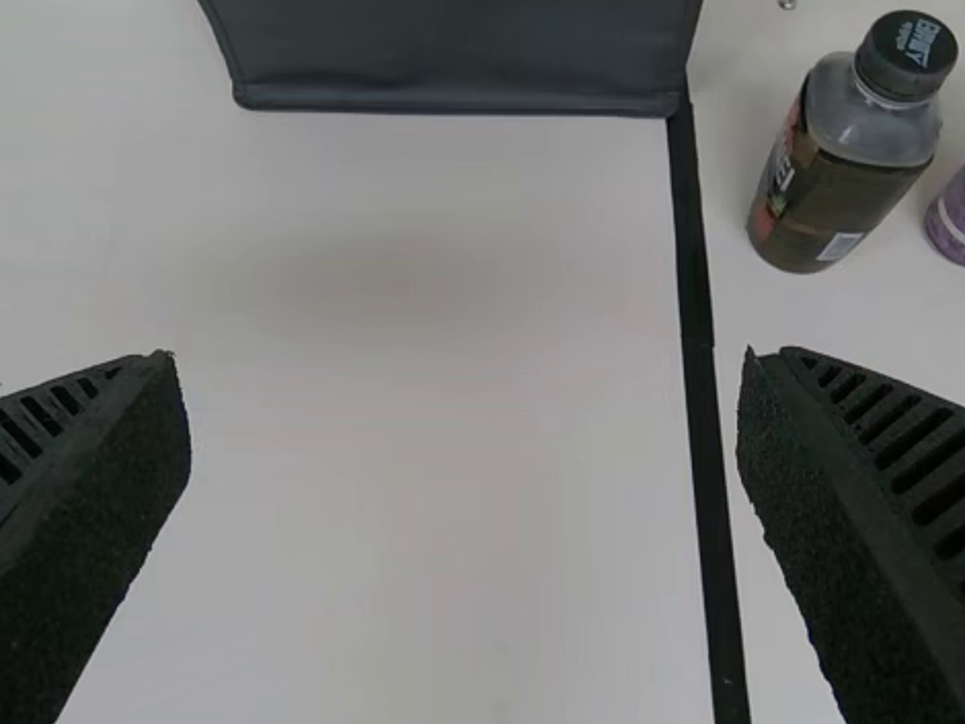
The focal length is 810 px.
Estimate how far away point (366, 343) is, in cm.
47.1
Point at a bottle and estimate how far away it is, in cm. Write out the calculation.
Pixel: (859, 136)
Opposite edges: (792, 112), (920, 172)
Size in pixels = √((920 - 792)² + (172 - 112)²) = 141 px
True size ≈ 6.8 cm
Depth = focal length · true size / size in pixels = 810 · 6.8 / 141 = 39.1 cm
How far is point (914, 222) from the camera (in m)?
0.515
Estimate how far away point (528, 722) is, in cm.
38.8
